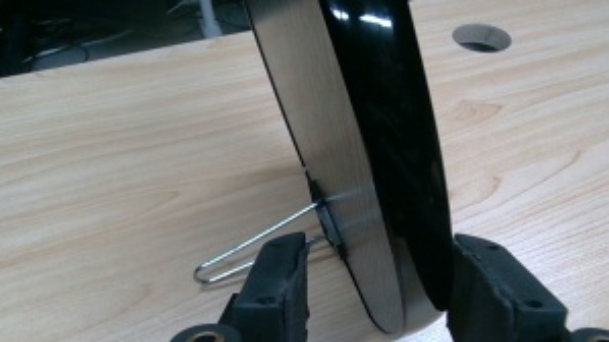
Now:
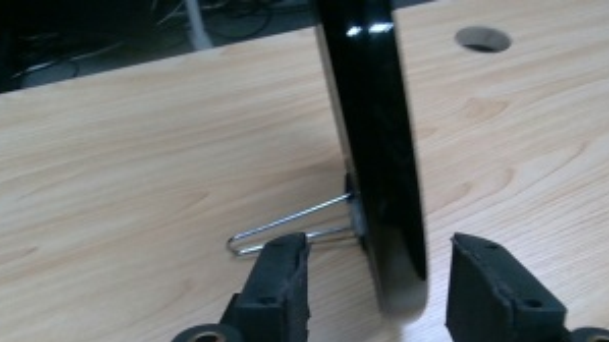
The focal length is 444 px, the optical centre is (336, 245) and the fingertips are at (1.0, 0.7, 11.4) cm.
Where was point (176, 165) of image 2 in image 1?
[148, 163]
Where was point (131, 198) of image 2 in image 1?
[99, 195]
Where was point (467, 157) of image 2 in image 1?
[453, 163]
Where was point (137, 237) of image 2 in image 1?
[101, 236]
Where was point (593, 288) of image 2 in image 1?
[575, 308]
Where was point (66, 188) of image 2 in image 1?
[34, 182]
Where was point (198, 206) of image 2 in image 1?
[167, 206]
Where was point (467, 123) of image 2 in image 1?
[456, 126]
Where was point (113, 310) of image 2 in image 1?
[67, 313]
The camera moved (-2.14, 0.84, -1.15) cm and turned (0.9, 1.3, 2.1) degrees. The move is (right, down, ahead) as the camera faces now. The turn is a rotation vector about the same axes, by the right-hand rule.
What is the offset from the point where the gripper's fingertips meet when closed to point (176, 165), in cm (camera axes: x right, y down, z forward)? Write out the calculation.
In image 1: (148, 163)
Lens distortion: small
With the camera's turn undone = (148, 163) rotated by (-0.9, -1.3, -2.1) degrees = (134, 177)
Shift in x = 134 − 176 = -42 px
Pixels from centre = 134 − 336 = -202 px
Depth = (focal length × move right − pixels from centre × move ahead) / shift = (444 × (-2.14) − (-202) × (-1.15)) / (-42) = (-950.16 − 232.3) / (-42) = -1182.46 / (-42) = 28.2 cm
Right of the camera = (x − centre x) × depth / focal length = (176 − 336) × 28.2 / 444 = -10.2 cm
Down from the camera = (y − centre y) × depth / focal length = (165 − 245) × 28.2 / 444 = -5.1 cm
Offset = (right, down, depth) − fingertips = (-10.2, -5.1, 28.2) − (1.0, 0.7, 11.4) = (-11.2, -5.8, 16.8) cm
Would closing now pinch that exact spot? no
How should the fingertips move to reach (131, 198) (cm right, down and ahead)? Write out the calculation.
In image 1: (99, 195)
Lens distortion: small
With the camera's turn undone = (99, 195) rotated by (-0.9, -1.3, -2.1) degrees = (85, 210)
Shift in x = 85 − 131 = -46 px
Pixels from centre = 85 − 336 = -251 px
Depth = (focal length × move right − pixels from centre × move ahead) / shift = (444 × (-2.14) − (-251) × (-1.15)) / (-46) = (-950.16 − 288.65) / (-46) = -1238.81 / (-46) = 26.9 cm
Right of the camera = (x − centre x) × depth / focal length = (131 − 336) × 26.9 / 444 = -12.4 cm
Down from the camera = (y − centre y) × depth / focal length = (198 − 245) × 26.9 / 444 = -2.8 cm
Offset = (right, down, depth) − fingertips = (-12.4, -2.8, 26.9) − (1.0, 0.7, 11.4) = (-13.4, -3.5, 15.5) cm
Would closing now pinch that exact spot? no
